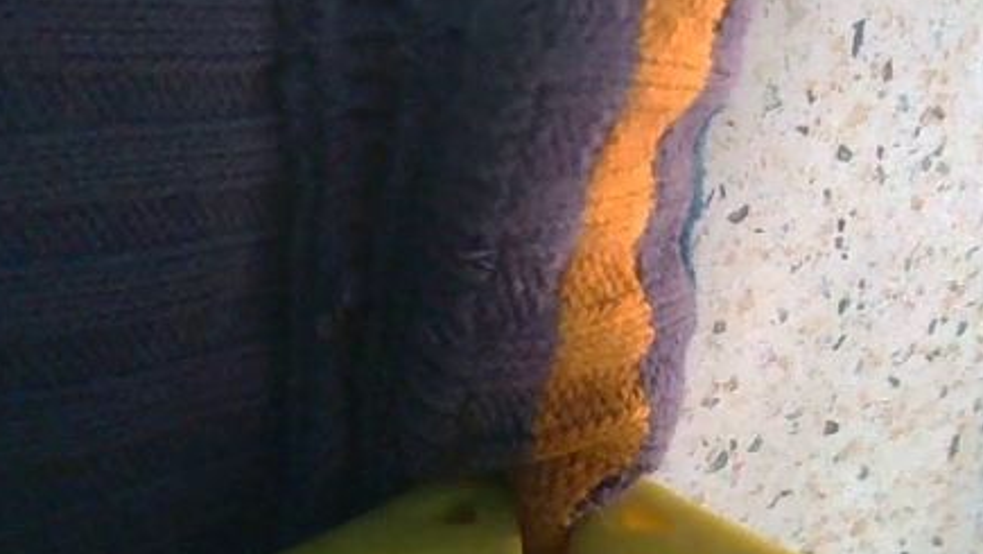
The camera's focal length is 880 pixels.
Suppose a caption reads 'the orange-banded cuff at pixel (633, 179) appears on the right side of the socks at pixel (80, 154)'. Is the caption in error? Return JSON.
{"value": "no"}

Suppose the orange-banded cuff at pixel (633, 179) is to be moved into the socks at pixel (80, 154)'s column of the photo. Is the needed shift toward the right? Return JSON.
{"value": "no"}

